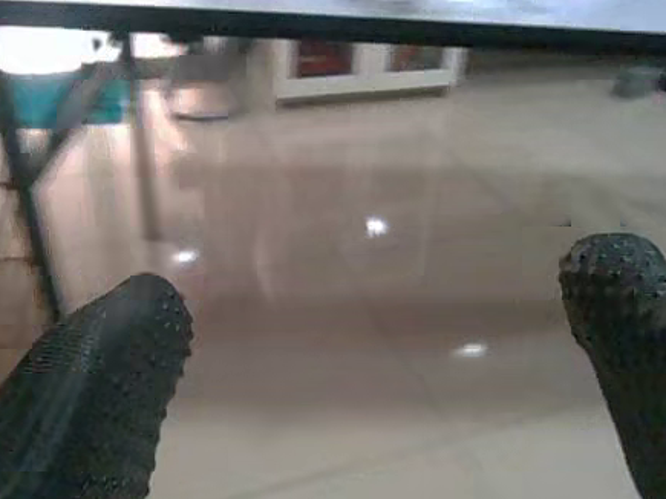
Looking through the camera, the spot at pixel 62,129 is about 79.4 cm away.
For the spot at pixel 524,14 versus the spot at pixel 453,449, the deeper object is the spot at pixel 453,449.
Measured from the camera, the spot at pixel 65,342 is 7.7 cm away.
The estimated distance from the spot at pixel 435,458 to the spot at pixel 524,14 is 64.0 cm.
The depth of the spot at pixel 161,358 is 9.1 cm.
